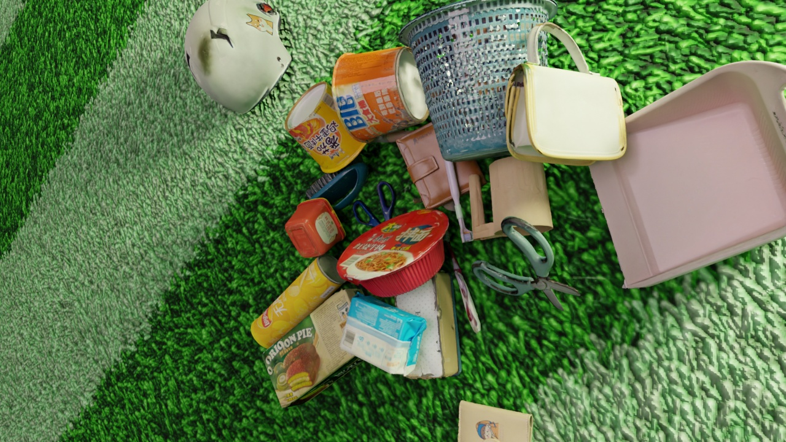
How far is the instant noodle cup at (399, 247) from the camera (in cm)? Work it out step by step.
Edges: (338, 273), (448, 218)
Actual size ≈ 19.5 cm
Size in pixels = sqrt((448 - 338)^2 + (273 - 218)^2) = 123 px
Focal length ≈ 560 px
Distance = focal length * actual size / size in pixels = 560 * 19.5 / 123 = 88.8 cm
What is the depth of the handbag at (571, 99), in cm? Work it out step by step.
Edges: (552, 22), (552, 163)
Actual size ≈ 18.3 cm
Size in pixels = 163 - 22 = 141 px
Distance = focal length * actual size / size in pixels = 560 * 18.3 / 141 = 72.7 cm
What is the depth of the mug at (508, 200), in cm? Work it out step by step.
Edges: (470, 198), (548, 198)
Actual size ≈ 11.7 cm
Size in pixels = 548 - 470 = 78 px
Distance = focal length * actual size / size in pixels = 560 * 11.7 / 78 = 84.0 cm
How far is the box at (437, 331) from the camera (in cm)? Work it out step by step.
Edges: (436, 274), (452, 376)
Actual size ≈ 16.6 cm
Size in pixels = sqrt((452 - 436)^2 + (376 - 274)^2) = 103 px
Distance = focal length * actual size / size in pixels = 560 * 16.6 / 103 = 90.3 cm
